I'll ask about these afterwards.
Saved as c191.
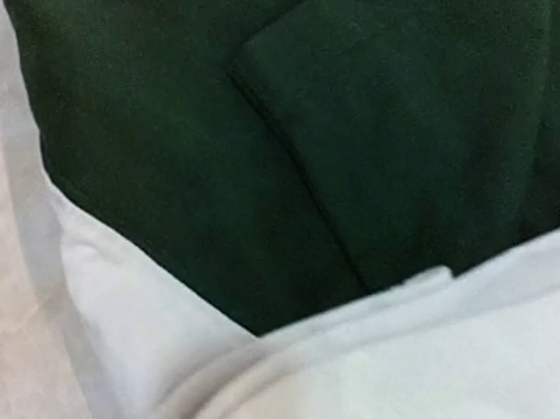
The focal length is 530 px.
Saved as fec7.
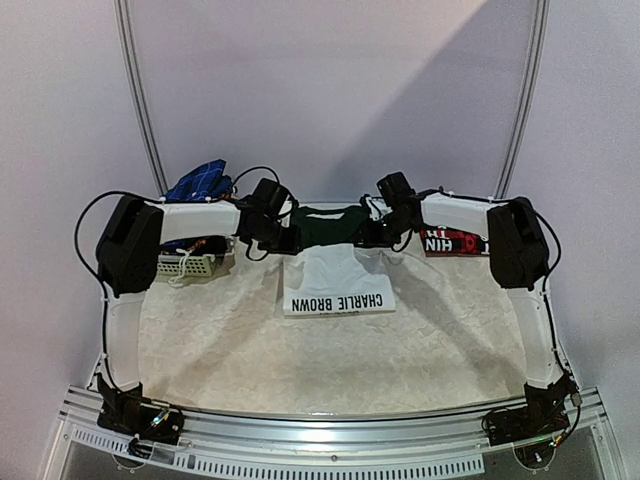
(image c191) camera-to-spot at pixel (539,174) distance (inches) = 7.0
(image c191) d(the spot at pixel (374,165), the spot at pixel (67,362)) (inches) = 4.6
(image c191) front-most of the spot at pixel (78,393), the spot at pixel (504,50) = spot at pixel (78,393)
